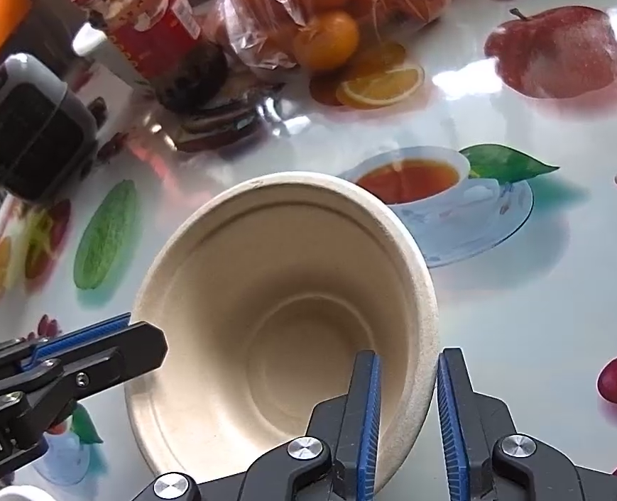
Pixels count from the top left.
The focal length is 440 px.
<question>the depth at the point at 52,116, in m?</question>
<answer>0.346 m.</answer>
<question>Which is the more distant of the point at 417,260 and the point at 110,205?</question>
<answer>The point at 110,205.</answer>
<question>In this picture, how far from the camera is the point at 368,344, in m?</question>
<answer>0.175 m.</answer>
<question>The point at 390,434 and the point at 434,121: which of them is farther from the lens?</question>
<answer>The point at 434,121.</answer>
<question>What depth would a depth sensor at the camera report for the point at 77,28, in m?</question>
<answer>0.592 m.</answer>
